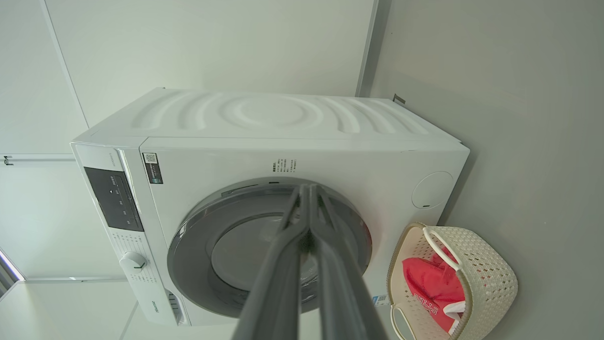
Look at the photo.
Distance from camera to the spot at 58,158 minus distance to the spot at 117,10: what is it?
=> 14.7 cm
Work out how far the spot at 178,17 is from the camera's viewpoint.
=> 75.2 cm
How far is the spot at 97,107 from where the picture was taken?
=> 83.6 cm
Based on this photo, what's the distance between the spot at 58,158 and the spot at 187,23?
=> 69.3 cm
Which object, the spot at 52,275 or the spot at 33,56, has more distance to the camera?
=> The spot at 52,275
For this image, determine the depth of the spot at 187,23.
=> 76.5 cm
